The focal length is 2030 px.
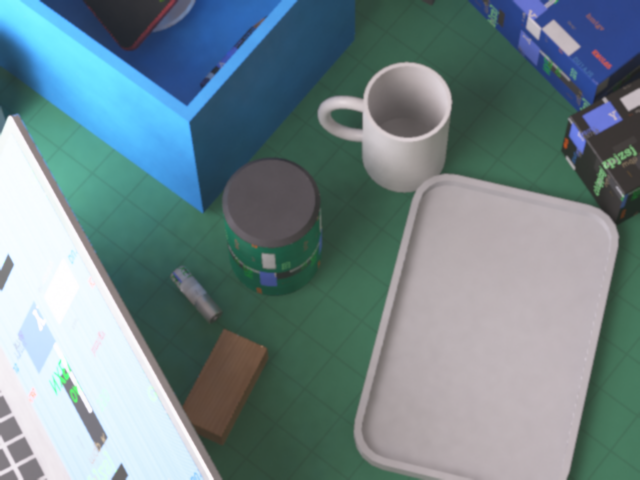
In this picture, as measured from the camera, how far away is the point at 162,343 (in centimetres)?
159.6

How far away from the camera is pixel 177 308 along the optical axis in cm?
160.7

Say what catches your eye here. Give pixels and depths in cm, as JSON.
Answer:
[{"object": "block", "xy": [224, 385], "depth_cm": 155.7}, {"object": "mug", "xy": [402, 114], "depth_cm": 165.9}]

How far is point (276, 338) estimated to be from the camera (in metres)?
1.60

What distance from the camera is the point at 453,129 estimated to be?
5.462ft

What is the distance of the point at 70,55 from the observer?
5.063 ft

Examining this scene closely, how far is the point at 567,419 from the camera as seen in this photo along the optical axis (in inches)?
61.67

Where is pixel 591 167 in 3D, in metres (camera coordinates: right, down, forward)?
(0.215, -0.057, 1.608)

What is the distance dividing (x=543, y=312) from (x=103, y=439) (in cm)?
36.7

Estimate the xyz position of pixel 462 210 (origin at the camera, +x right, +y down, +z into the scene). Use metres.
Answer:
(0.115, -0.024, 1.634)

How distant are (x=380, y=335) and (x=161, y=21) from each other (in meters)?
0.33

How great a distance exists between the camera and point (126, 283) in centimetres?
161.6

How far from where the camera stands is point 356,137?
163.4 cm

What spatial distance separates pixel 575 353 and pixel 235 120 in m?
0.32

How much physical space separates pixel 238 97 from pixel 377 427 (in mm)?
275

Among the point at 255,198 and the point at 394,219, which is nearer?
the point at 255,198

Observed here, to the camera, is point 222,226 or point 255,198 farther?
point 222,226
